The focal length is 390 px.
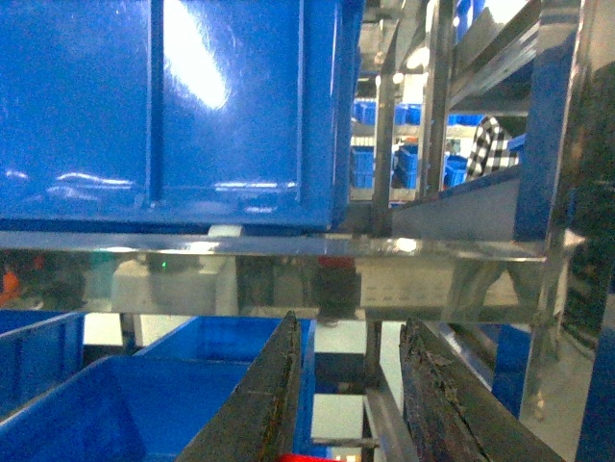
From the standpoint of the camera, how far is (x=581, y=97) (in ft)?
0.607

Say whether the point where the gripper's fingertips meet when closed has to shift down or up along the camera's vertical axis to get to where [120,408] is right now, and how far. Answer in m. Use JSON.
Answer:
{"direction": "down", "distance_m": 0.249}

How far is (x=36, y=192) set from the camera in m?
0.262

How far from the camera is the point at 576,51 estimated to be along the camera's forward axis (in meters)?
0.183

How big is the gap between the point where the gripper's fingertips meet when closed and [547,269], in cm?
15.6

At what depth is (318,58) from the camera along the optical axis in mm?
249

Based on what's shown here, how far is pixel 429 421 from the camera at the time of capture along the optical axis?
0.080 metres

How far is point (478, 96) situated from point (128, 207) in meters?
0.692

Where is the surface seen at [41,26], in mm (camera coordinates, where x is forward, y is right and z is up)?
(252, -178, 141)

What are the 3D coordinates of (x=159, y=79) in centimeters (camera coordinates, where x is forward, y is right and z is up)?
(25.2, -10.1, 10.6)

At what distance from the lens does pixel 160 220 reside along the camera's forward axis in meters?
0.259

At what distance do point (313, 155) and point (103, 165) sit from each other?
0.466 ft

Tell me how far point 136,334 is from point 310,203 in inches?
38.36

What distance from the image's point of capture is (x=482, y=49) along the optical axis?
2.306 feet

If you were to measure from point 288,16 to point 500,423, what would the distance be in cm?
25.6

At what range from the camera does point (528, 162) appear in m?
0.213

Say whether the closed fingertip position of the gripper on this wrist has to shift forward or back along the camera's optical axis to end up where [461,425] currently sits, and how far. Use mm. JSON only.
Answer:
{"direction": "back", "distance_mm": 35}

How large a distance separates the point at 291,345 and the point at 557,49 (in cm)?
20.3

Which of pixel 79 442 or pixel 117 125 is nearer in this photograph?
pixel 117 125

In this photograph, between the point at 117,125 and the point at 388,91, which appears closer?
the point at 117,125

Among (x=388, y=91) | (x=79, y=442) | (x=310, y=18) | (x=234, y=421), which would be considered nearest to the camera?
(x=234, y=421)

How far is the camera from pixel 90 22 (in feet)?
0.818

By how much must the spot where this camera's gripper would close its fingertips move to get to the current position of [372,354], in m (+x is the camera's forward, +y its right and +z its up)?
(0.923, 0.147, -0.280)

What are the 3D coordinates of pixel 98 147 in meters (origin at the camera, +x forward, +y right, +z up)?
(0.258, -0.145, 0.063)

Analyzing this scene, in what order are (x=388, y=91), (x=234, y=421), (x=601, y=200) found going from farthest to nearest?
1. (x=388, y=91)
2. (x=601, y=200)
3. (x=234, y=421)

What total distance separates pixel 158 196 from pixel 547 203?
0.235 meters

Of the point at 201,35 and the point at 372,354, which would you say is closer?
the point at 201,35
